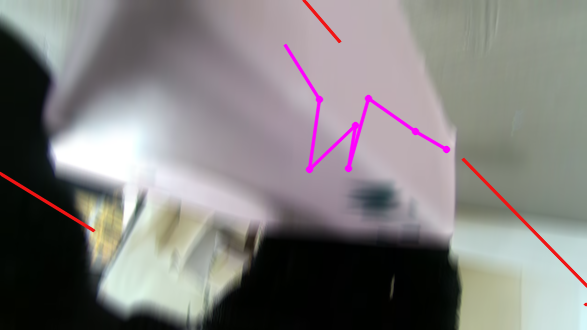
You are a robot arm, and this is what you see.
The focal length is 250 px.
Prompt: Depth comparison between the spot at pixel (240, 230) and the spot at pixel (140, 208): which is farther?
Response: My answer is the spot at pixel (140, 208).

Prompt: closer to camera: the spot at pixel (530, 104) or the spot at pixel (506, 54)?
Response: The spot at pixel (506, 54), by the look of it.

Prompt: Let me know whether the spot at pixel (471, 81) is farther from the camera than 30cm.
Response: Nope.

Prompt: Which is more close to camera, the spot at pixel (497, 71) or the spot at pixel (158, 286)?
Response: the spot at pixel (497, 71)

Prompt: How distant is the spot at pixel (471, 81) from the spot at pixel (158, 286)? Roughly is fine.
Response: Approximately 78cm.

